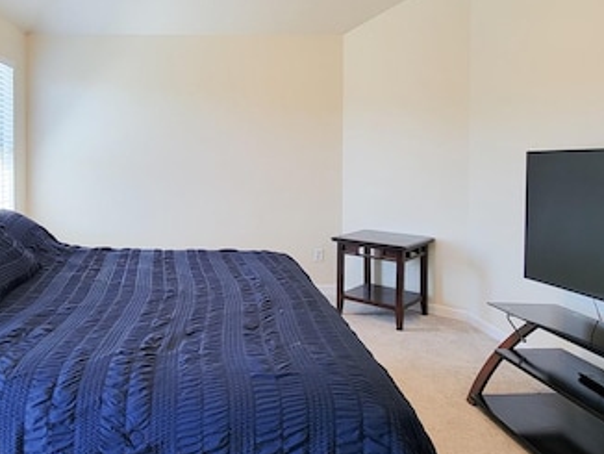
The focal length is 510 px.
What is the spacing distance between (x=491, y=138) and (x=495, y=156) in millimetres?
136

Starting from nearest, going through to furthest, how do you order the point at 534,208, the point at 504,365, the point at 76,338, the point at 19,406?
the point at 19,406
the point at 76,338
the point at 534,208
the point at 504,365

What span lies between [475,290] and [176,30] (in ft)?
10.5

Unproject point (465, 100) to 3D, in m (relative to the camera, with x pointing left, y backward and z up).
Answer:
(-1.20, -4.04, 0.97)

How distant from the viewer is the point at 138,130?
4384mm

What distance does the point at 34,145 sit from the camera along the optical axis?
422 cm

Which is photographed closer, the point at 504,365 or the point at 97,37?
the point at 504,365

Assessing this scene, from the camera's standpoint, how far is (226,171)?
15.1 ft

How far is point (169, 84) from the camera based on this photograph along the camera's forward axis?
173 inches

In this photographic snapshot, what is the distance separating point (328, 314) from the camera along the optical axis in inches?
81.4

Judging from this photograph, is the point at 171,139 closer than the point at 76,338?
No

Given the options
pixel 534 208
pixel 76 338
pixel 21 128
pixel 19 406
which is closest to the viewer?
pixel 19 406

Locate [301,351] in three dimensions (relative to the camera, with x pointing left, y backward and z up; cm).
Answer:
(2, -165, -37)

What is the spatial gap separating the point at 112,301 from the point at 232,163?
8.77ft

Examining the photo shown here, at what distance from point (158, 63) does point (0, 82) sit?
1.34 m

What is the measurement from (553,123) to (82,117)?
11.8ft

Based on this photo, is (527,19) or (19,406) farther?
(527,19)

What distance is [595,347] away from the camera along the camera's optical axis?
2451mm

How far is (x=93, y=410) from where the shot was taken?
4.34 feet

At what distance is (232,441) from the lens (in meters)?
1.36

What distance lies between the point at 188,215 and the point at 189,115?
36.1 inches

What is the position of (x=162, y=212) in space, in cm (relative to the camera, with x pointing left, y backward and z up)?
(130, -455, 14)

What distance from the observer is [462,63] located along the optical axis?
402 cm
